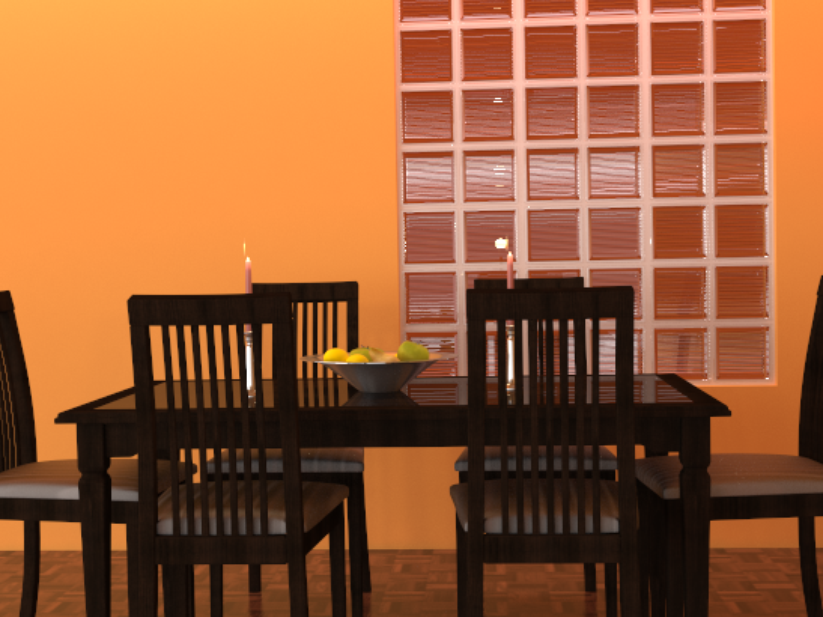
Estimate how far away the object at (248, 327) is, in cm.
276.9
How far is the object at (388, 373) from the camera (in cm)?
283.5
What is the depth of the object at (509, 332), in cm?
281.0
